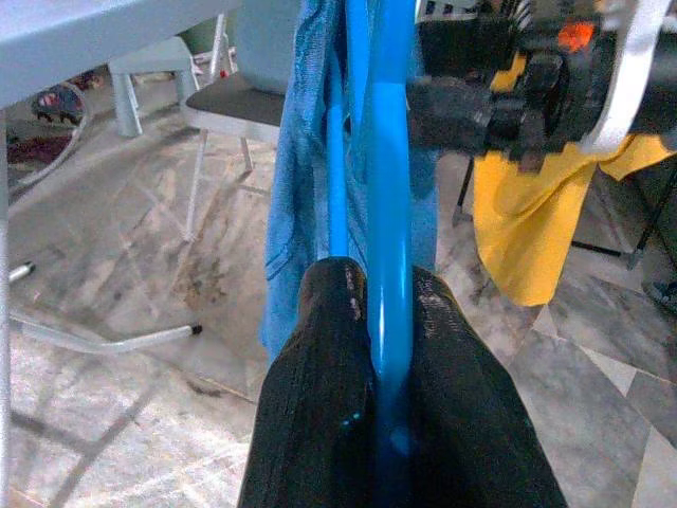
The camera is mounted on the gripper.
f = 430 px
- For this image, determine the depth of the spot at (x=77, y=65). [centimetres] Digits only.
= 35.0
- Quick check: how far is the spot at (x=425, y=401) from the spot at (x=207, y=87)? [centimetres] Digits only.
= 111.6
- Distance from the spot at (x=106, y=273) to the spot at (x=158, y=405)? [centimetres] Digits only.
= 41.0
- How far into the scene is the spot at (x=22, y=62), counting from the camera? [centimetres] Digits only.
= 30.9
- I want to know how far the spot at (x=106, y=273) is from the camera. [centimetres] Digits only.
= 107.8
